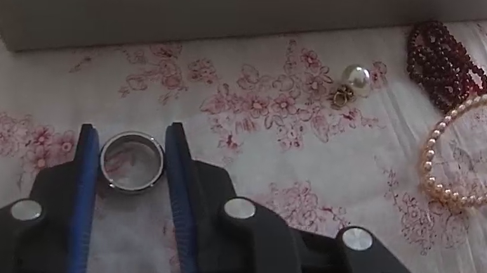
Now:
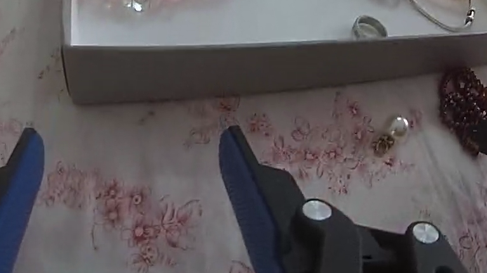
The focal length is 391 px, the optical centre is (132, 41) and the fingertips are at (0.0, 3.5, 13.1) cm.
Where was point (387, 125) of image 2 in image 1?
[346, 75]
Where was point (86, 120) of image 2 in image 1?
[20, 67]
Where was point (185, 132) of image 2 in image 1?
[121, 78]
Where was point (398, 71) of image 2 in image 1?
[361, 21]
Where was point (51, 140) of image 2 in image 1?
out of view
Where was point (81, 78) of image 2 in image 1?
[12, 22]
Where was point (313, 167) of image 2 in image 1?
[261, 117]
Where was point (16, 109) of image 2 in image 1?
out of view
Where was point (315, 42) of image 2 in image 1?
out of view
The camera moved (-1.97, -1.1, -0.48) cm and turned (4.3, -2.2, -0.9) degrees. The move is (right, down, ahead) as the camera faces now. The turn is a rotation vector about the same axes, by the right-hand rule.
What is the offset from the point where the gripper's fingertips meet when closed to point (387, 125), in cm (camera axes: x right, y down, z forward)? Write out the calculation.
Match in image 1: (346, 75)
Lens distortion: too large to triangulate
Depth: about 14.7 cm
Right of the camera: about 11.6 cm
Down from the camera: about 3.8 cm
Offset = (right, down, depth) - fingertips = (11.6, 3.8, 14.7) - (0.0, 3.5, 13.1) = (11.6, 0.3, 1.6) cm
Between the fingers? no
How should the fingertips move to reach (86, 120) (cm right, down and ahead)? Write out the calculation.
Match in image 1: (20, 67)
Lens distortion: small
Corrected for the turn = (20, 67) rotated by (-4.3, 2.2, 0.9) degrees = (35, 95)
Shift in x = 35 - 86 = -51 px
Pixels from centre = 35 - 132 = -97 px
Depth = (focal length * move right - pixels from centre * move ahead) / shift = (391 * (-1.97) - (-97) * (-0.48)) / (-51) = (-770.27 - 46.56) / (-51) = -816.83 / (-51) = 16.0 cm
Right of the camera = (x - centre x) * depth / focal length = (86 - 132) * 16.0 / 391 = -1.9 cm
Down from the camera = (y - centre y) * depth / focal length = (120 - 41) * 16.0 / 391 = 3.2 cm
Offset = (right, down, depth) - fingertips = (-1.9, 3.2, 16.0) - (0.0, 3.5, 13.1) = (-1.9, -0.3, 2.9) cm
Between the fingers? no
